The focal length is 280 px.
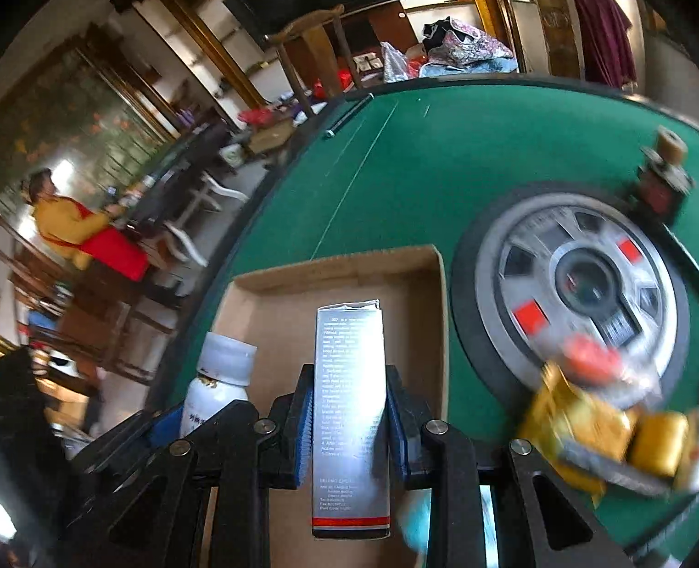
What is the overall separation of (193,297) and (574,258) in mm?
440

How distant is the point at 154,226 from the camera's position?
4.104 ft

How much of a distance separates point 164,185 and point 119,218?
45.9cm

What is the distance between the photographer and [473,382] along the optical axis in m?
0.17

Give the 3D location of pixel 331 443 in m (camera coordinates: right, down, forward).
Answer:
(-0.006, 0.055, 0.087)

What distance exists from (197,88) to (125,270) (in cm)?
226.5

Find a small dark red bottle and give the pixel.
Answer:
[658,185]

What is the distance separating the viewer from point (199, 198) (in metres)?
1.74

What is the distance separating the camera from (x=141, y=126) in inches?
82.70

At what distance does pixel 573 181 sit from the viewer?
0.20 m

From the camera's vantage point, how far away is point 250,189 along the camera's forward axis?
2.26m

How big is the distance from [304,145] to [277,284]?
0.991 feet

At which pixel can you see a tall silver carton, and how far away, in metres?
(351, 419), 0.092 metres

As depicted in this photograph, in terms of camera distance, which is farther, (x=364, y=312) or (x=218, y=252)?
(x=218, y=252)

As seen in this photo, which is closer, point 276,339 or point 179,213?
point 276,339

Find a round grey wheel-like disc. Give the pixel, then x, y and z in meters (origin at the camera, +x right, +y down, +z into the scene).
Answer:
(580, 286), at (0.173, -0.001, 0.158)

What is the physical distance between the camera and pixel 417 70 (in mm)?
1310

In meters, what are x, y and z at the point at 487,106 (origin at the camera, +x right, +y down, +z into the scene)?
(0.203, -0.266, 0.320)

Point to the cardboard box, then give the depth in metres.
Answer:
(268,314), 0.273 metres

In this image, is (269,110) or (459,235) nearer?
(459,235)

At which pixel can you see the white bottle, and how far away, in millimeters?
[220, 387], 131 millimeters

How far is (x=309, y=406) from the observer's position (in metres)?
0.09
